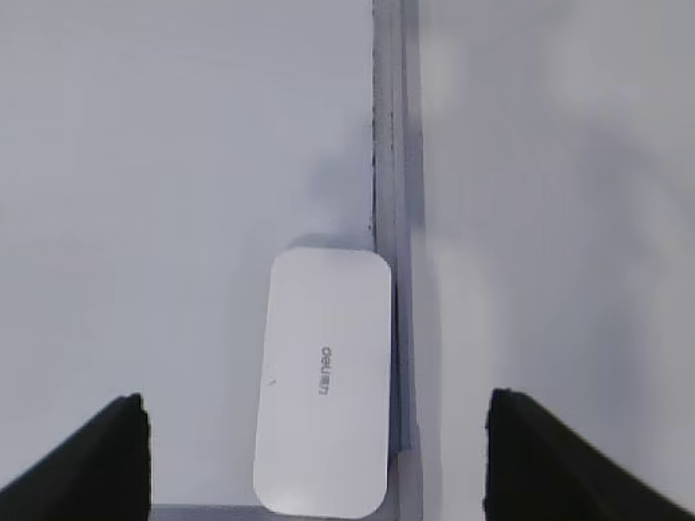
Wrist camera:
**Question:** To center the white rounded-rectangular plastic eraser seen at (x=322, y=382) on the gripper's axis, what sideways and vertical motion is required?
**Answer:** Go 0.6 centimetres right and 9.2 centimetres down.

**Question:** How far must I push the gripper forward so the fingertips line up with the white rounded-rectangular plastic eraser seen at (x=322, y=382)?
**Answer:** Around 16.5 centimetres to go.

